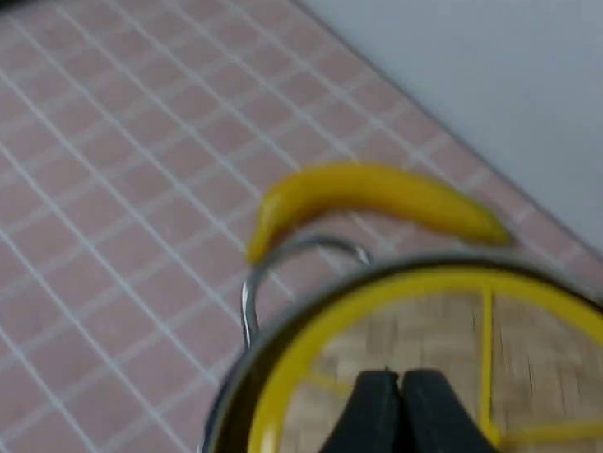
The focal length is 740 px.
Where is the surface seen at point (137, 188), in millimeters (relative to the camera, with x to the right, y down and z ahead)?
(-118, -28, 558)

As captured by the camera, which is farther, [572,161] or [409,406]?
[572,161]

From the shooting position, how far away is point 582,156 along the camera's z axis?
46.2 cm

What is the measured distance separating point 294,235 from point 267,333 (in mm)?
124

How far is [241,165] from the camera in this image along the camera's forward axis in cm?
56.1

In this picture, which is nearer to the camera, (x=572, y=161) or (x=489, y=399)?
(x=489, y=399)

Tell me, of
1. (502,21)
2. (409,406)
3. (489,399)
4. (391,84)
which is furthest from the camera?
(391,84)

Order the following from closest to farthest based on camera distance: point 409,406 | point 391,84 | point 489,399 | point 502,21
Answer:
point 409,406 → point 489,399 → point 502,21 → point 391,84

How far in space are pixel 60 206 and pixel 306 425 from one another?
0.29 metres

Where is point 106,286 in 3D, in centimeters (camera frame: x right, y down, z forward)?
(-12.8, 4.0, 51.0)

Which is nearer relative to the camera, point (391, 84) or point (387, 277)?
point (387, 277)

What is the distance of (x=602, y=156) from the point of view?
44.8 centimetres

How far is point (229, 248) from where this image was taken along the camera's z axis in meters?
0.52

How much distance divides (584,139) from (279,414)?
9.94 inches

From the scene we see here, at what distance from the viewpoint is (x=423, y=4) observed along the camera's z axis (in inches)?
19.79

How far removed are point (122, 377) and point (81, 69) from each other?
0.29 meters

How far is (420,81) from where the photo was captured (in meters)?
0.57

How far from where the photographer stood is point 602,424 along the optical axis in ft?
1.11

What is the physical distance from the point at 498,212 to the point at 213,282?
0.20 meters

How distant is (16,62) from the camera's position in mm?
651

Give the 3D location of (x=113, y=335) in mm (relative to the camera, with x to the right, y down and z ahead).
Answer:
(-118, 69, 487)

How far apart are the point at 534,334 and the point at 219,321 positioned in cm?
20.6

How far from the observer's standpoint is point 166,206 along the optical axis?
54.5cm
